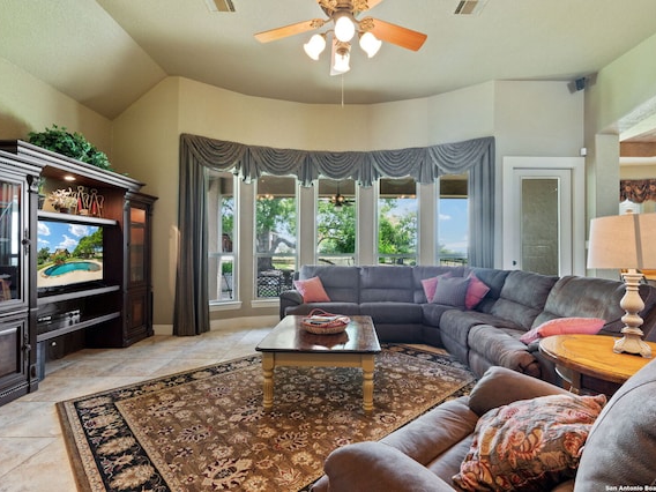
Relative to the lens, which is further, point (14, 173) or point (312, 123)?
point (312, 123)

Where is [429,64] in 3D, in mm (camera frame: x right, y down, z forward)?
(1204, -2161, 4093)

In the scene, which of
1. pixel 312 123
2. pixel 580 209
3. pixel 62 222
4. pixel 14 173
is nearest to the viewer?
pixel 14 173

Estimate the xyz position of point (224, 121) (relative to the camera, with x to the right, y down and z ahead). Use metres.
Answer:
(-1.45, -1.74, 4.89)

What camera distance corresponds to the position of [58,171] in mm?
3276

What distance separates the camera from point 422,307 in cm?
409

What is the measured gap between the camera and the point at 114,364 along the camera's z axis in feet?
11.3

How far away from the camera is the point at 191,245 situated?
180 inches

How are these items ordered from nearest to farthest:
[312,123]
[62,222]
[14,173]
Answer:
[14,173] < [62,222] < [312,123]

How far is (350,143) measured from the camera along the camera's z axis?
534 centimetres

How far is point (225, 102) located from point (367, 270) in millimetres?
3088

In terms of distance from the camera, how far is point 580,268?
4.40 meters

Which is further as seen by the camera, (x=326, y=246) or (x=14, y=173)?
(x=326, y=246)

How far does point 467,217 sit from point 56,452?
4.98 meters

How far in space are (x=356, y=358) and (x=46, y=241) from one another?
302 cm

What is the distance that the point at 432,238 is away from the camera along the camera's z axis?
5175 mm

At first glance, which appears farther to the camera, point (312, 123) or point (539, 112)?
point (312, 123)

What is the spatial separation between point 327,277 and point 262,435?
2.74 m

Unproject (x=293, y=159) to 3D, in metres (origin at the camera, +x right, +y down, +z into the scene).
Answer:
(-0.50, -1.27, 5.15)

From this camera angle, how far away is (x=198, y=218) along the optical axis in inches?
182

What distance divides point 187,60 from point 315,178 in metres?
2.18

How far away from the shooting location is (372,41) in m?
2.45

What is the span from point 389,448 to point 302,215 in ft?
15.2
